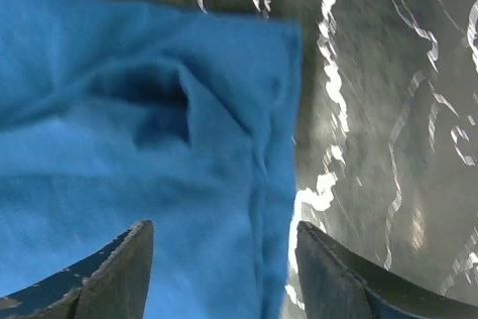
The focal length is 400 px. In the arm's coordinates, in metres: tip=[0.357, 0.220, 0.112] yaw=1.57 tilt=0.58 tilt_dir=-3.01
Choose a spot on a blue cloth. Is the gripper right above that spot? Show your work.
Blue cloth: at (85, 115)
Spot straight below the gripper: (234, 176)
Offset right in the image ≈ -0.074 m
Offset up in the image ≈ 0.036 m
Image right, in the arm's axes = (cos(yaw), sin(yaw)) = (cos(1.57), sin(1.57)) = (0.001, 1.000)
Image up, in the arm's axes = (-sin(yaw), cos(yaw)) = (-1.000, 0.001)
Move = offset right × image right + offset up × image up = -0.074 × (0.001, 1.000) + 0.036 × (-1.000, 0.001) = (-0.036, -0.074) m
Goal = tip + move = (0.357, 0.220) + (-0.036, -0.074) = (0.321, 0.146) m
Length of the move = √((-0.036)² + (-0.074)²) = 0.082 m
Lined up (within 0.02 m)? 0.082 ≥ 0.02, so no
